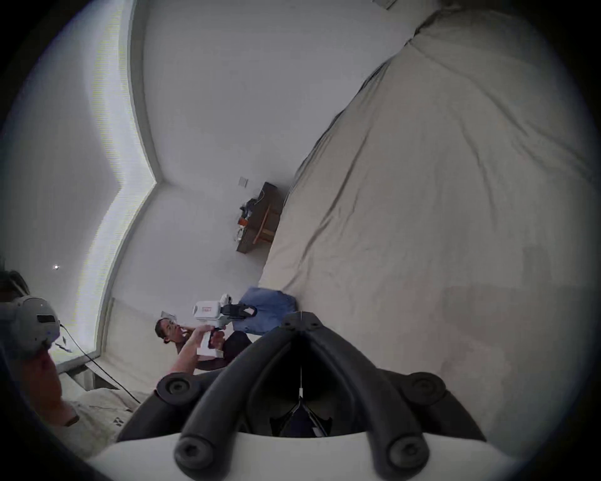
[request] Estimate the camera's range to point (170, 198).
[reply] 2.240 m
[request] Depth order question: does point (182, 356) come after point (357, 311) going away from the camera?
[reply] yes
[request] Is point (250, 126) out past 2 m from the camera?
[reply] no
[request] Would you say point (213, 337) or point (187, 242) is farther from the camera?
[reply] point (187, 242)
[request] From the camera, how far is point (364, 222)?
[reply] 0.419 m
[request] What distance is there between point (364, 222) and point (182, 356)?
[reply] 0.714 m
